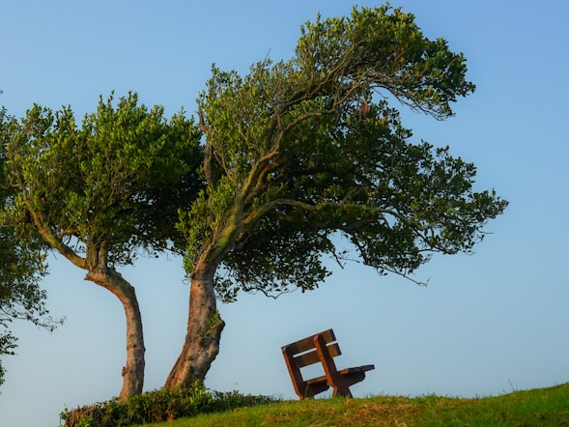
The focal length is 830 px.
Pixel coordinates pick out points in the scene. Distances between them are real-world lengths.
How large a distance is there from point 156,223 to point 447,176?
10.5m

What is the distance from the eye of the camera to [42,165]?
1035 inches

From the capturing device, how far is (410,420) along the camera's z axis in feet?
49.8

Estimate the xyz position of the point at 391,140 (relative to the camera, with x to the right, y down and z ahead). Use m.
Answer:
(3.69, -2.52, 28.71)

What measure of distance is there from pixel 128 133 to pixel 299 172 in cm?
621

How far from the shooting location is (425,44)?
2691cm

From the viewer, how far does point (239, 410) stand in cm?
2072

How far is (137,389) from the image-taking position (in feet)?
82.6

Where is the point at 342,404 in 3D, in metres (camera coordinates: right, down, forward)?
(1.25, 4.12, 18.12)

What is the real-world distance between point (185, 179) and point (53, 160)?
16.2ft

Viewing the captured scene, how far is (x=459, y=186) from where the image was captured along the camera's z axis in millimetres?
28479

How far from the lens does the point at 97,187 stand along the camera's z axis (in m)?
26.0

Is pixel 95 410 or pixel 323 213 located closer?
pixel 95 410

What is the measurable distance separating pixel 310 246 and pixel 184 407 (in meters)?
9.69

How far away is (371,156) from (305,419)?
13849 millimetres

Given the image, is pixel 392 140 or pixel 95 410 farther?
pixel 392 140

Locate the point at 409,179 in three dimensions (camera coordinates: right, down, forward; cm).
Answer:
(418, -116, 2806)

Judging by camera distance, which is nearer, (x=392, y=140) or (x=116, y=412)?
(x=116, y=412)

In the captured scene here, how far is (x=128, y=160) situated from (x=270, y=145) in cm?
454

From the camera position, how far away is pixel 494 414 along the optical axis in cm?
1484

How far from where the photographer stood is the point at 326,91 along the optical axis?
90.7 feet
